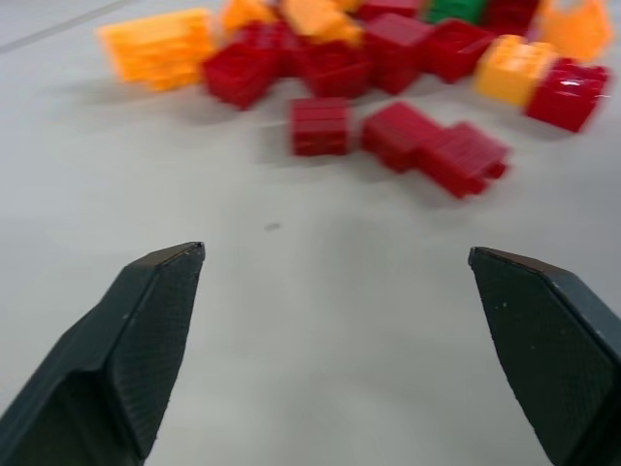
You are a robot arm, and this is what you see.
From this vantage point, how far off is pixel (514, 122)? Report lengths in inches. about 8.2 in
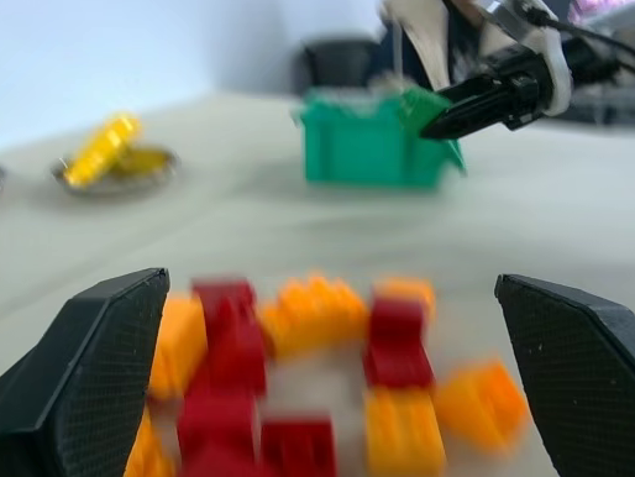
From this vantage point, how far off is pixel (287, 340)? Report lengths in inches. about 10.6 in
